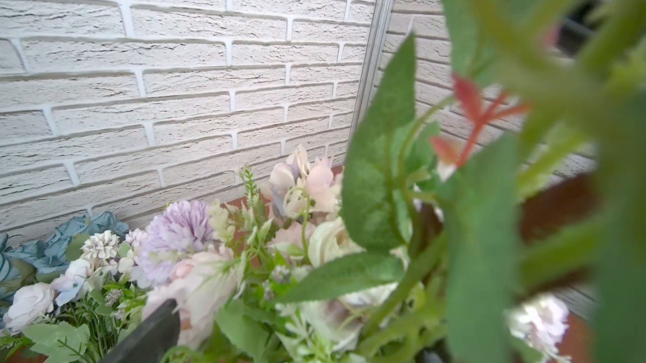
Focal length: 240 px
> If the camera may only move in a straight line, which of the white flower at pixel (32,299) or the green stem at pixel (421,265) is the shorter trip to bump?
the green stem
> In a pixel editor, which arrow, left or right, would you hold to drag a marker placed on the green stem at pixel (421,265) over to the white flower at pixel (32,299)?
left
> Is the gripper's horizontal pixel coordinate larger or smaller than the white flower at pixel (32,299)'s, when x is measured from the left edge of the camera image?
larger
> Consider two claims. First: the white flower at pixel (32,299) is farther from the lens than the green stem at pixel (421,265). Second: the green stem at pixel (421,265) is farther from the lens than the white flower at pixel (32,299). Which one is wrong, the second claim or the first claim?
the second claim
